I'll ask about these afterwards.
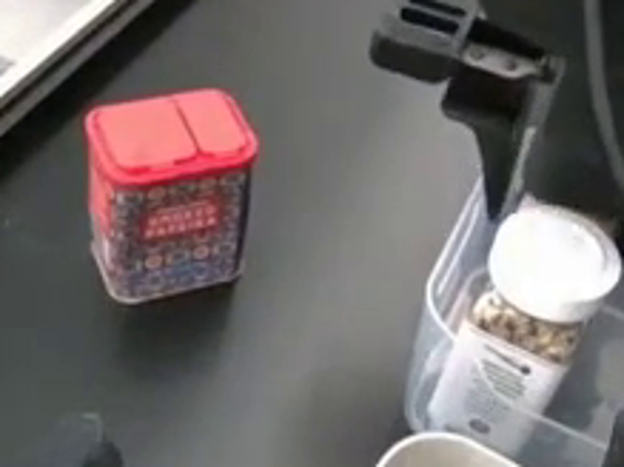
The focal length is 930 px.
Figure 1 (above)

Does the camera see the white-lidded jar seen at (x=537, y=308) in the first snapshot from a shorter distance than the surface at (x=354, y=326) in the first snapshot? Yes.
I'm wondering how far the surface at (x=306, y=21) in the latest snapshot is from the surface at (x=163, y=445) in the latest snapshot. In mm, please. 325
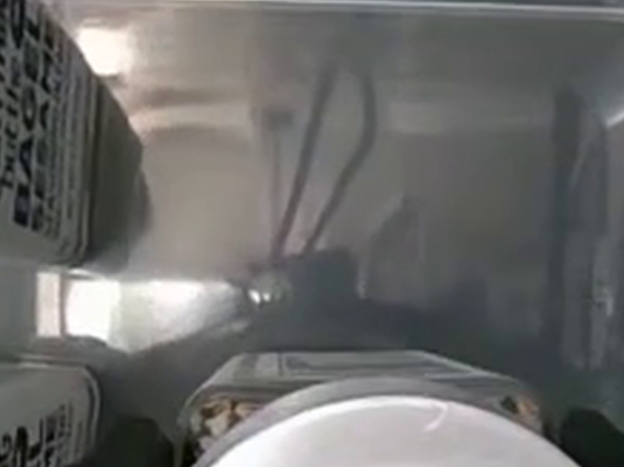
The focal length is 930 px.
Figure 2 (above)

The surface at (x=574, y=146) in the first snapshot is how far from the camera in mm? 319
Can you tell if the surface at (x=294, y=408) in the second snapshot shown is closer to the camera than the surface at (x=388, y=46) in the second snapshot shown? Yes.
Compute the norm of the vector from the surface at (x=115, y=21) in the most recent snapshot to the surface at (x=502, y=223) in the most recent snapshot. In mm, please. 87
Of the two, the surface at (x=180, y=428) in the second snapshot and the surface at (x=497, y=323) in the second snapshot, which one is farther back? surface at (x=497, y=323) in the second snapshot
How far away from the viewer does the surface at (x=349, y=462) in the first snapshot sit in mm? 386
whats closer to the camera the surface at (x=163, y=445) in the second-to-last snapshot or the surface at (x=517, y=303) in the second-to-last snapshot surface at (x=517, y=303) in the second-to-last snapshot
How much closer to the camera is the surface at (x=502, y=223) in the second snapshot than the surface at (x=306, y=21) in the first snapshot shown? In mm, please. 419
